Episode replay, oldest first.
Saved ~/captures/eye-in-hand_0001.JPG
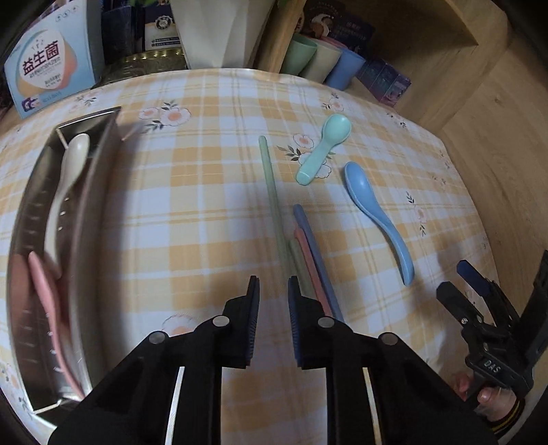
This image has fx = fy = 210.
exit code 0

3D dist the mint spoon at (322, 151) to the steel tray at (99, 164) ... 0.215m.
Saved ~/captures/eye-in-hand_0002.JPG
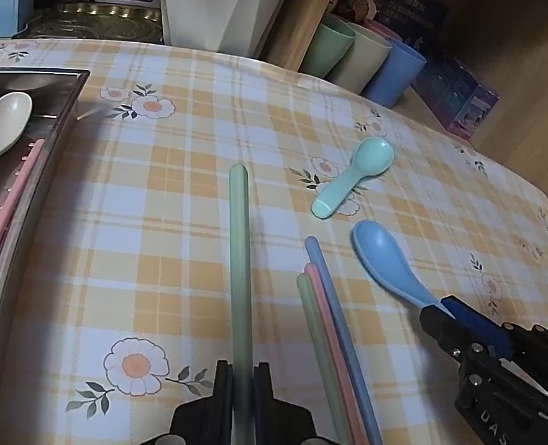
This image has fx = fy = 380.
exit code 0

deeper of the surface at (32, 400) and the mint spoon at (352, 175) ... The mint spoon at (352, 175).
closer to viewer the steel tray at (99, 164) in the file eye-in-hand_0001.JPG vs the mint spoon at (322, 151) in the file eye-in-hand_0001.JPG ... The steel tray.
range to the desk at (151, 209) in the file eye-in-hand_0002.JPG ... 0.233m.
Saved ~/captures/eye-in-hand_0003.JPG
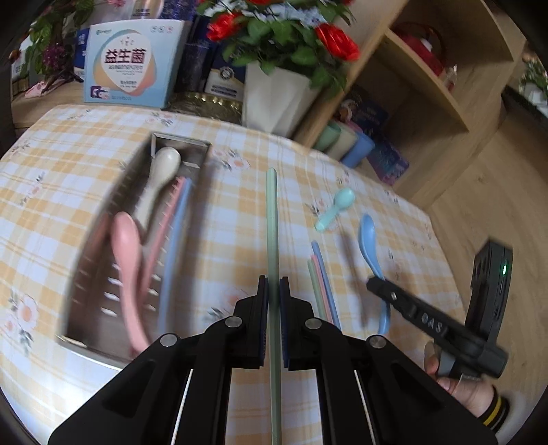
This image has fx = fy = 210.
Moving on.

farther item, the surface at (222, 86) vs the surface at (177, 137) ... The surface at (222, 86).
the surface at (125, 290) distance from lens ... 0.145m.
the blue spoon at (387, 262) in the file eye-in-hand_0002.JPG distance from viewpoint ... 0.264m.
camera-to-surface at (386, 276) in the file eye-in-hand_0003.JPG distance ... 0.327m.
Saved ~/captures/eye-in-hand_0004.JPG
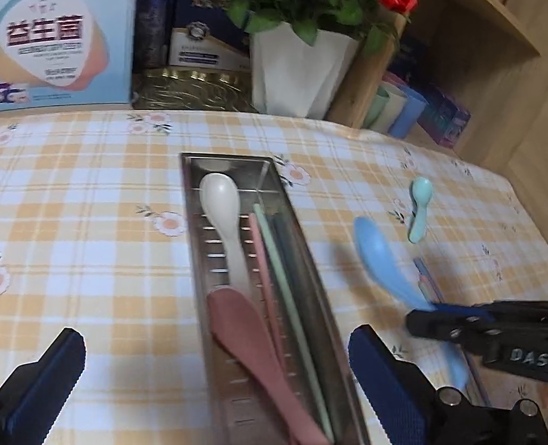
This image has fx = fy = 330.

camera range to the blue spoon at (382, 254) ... 0.230m.
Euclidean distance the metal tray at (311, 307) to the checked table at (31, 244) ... 0.244m.
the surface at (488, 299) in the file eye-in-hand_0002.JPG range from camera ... 0.310m.
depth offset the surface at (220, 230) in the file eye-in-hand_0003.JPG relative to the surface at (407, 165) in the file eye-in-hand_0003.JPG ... -0.351m.
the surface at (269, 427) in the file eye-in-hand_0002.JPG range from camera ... 0.082m.
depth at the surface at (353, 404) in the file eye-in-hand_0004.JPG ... 0.188m.
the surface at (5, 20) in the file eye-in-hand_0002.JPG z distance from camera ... 0.369m.
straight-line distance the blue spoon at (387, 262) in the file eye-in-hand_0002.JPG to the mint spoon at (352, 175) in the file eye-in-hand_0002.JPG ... 0.082m.
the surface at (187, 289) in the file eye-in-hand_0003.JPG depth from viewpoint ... 0.190m.
